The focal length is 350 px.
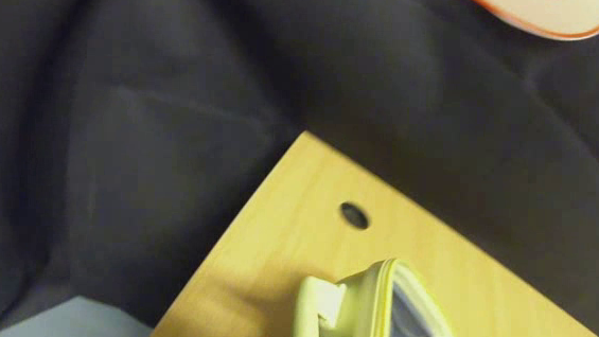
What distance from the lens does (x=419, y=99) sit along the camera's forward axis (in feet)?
1.674

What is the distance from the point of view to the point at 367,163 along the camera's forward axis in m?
0.644

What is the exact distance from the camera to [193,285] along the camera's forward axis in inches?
12.29

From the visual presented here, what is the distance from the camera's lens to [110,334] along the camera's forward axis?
0.820 meters

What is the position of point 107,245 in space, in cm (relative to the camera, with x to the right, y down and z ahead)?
(-47.1, 19.9, 71.4)

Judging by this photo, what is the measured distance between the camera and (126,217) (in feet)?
2.244

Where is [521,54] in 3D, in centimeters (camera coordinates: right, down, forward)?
(31.2, -19.8, 38.8)

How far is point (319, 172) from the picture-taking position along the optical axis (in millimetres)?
593

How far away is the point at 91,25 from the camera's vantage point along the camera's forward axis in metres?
0.449

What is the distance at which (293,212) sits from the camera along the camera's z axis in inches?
18.92

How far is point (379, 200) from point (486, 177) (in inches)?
8.09

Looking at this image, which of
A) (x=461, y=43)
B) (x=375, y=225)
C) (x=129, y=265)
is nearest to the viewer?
(x=461, y=43)

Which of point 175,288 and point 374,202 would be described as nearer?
point 374,202

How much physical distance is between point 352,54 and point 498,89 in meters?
0.233

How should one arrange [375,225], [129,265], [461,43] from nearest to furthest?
[461,43], [375,225], [129,265]

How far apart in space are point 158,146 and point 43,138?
0.241m

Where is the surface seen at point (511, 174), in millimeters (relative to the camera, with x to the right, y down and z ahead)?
(370, 1, 512)

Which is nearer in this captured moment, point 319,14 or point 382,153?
point 319,14

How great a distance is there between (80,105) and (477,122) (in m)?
0.692

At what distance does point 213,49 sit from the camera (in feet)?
1.808

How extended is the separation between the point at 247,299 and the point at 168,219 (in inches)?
17.61

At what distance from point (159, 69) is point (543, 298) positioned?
103.8 centimetres

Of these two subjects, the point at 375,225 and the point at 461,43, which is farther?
the point at 375,225
